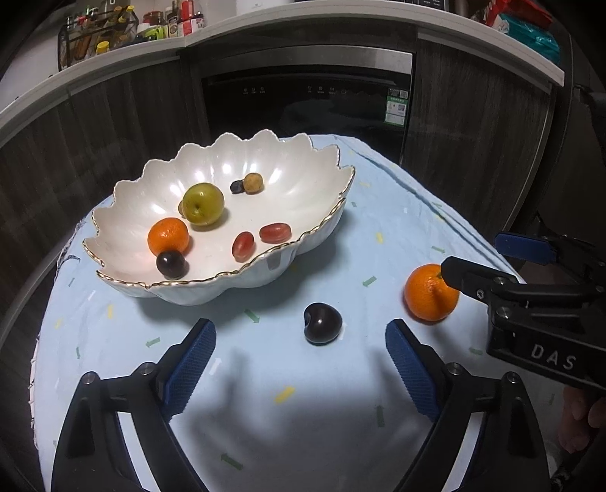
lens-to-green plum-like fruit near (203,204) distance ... 8.6 inches
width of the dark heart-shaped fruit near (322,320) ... 1.0 inches
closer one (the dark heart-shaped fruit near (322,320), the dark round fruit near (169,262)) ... The dark heart-shaped fruit
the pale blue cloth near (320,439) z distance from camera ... 4.3 inches
